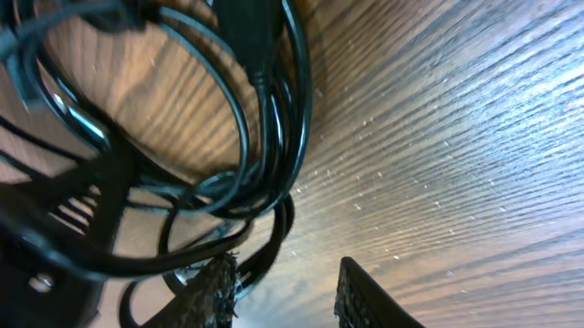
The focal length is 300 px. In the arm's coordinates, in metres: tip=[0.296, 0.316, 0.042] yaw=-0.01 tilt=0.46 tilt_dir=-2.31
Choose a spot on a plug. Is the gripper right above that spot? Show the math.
Plug: pixel (250, 18)
Going straight down, the gripper lands at: (326, 166)
Offset right in the image ~ -0.022 m
Offset up in the image ~ 0.065 m
Image right, in the arm's axes = (cos(yaw), sin(yaw)) = (cos(-0.01), sin(-0.01)) = (1.000, -0.010)
Image up, in the arm's axes = (-sin(yaw), cos(yaw)) = (0.010, 1.000)
Move = offset right * image right + offset up * image up = -0.022 * (1.000, -0.010) + 0.065 * (0.010, 1.000) = (-0.021, 0.065) m
Target = tip + move = (0.296, 0.316) + (-0.021, 0.065) = (0.275, 0.381) m
Distance to move = sqrt((-0.021)**2 + 0.065**2) = 0.068 m
Lined up (within 0.02 m)? 0.068 >= 0.02, so no
